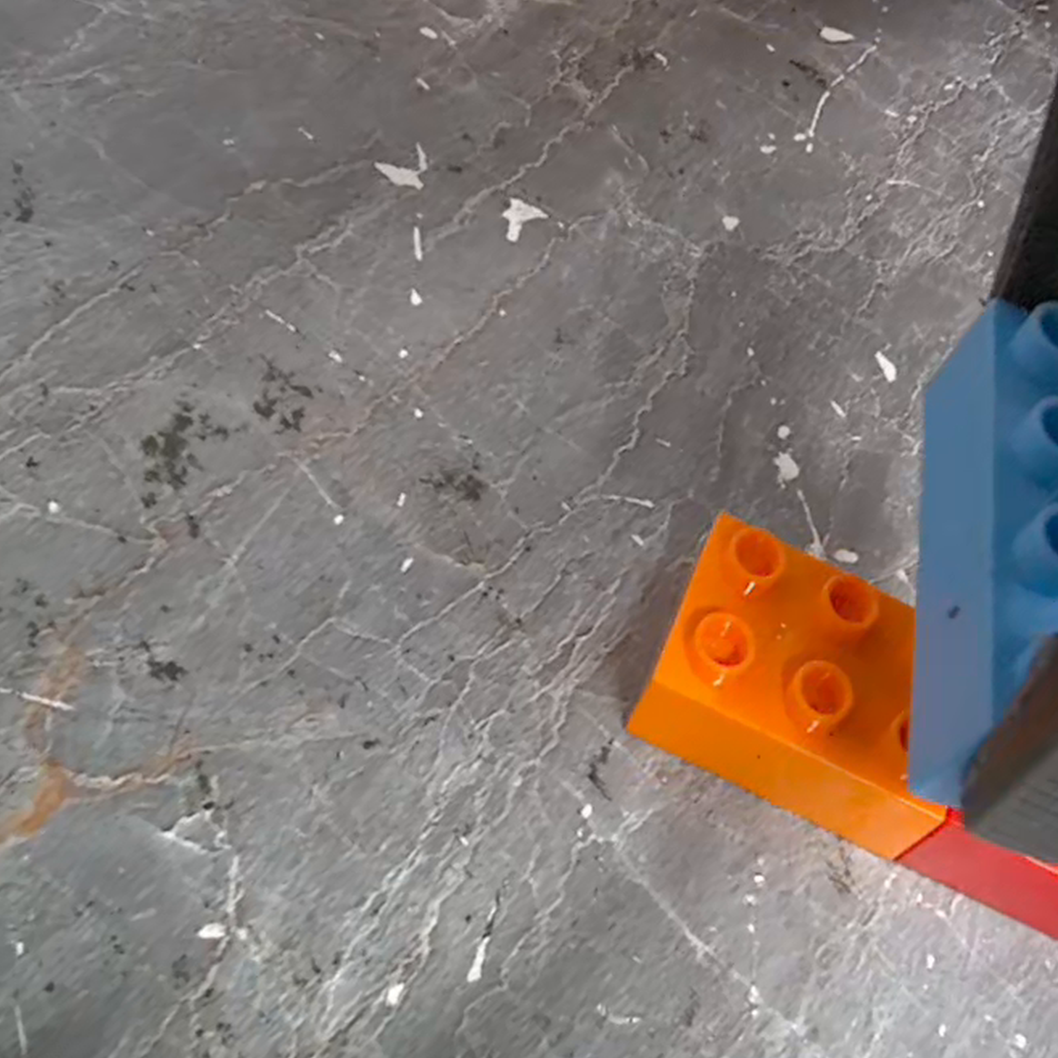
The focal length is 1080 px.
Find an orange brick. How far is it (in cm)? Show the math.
Location: (781, 693)
Endpoints: (766, 798), (870, 585)
Span in the image = sqrt((870 - 766)^2 + (798 - 585)^2) = 237 px
Actual span: about 3.5 cm
Distance from the camera = focal length * actual span / span in the image = 1080 * 3.5 / 237 = 15.9 cm
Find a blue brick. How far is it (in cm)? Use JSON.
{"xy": [1049, 411], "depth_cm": 14.0}
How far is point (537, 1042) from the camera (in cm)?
15.1
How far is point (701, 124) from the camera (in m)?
0.25
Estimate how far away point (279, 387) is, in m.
0.19
